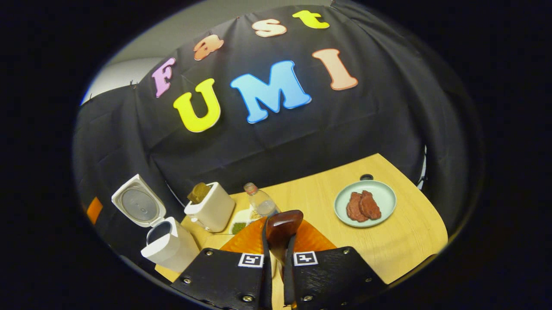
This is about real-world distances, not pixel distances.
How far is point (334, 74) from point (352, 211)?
668 millimetres

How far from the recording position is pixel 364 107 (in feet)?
1.835

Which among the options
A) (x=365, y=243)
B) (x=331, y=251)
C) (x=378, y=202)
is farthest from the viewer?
(x=378, y=202)

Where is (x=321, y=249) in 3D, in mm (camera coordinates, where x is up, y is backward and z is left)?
(-74, -74, -31)

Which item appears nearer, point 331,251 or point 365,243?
point 331,251

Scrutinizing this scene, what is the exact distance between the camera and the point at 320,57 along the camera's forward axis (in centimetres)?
49.4

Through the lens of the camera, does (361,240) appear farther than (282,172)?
No

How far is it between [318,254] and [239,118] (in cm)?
69.6

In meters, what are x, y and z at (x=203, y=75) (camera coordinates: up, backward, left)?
(0.532, -0.575, 0.428)

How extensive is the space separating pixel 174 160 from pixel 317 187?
36.48 inches

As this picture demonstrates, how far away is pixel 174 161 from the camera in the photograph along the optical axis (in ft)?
2.534

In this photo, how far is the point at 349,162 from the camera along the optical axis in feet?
2.235

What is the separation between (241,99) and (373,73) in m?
0.726

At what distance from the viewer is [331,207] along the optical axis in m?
0.407

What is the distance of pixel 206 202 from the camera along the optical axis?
461 millimetres

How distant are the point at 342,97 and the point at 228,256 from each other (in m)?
0.727

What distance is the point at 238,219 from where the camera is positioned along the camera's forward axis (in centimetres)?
51.1

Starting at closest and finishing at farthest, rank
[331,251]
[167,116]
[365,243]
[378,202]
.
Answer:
[331,251] < [365,243] < [378,202] < [167,116]

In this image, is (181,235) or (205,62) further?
(205,62)

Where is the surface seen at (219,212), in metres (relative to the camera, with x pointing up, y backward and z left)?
(-0.264, -0.502, 0.246)

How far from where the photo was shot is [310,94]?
0.583 meters

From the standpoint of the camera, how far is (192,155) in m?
0.748

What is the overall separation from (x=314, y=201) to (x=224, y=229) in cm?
39.4
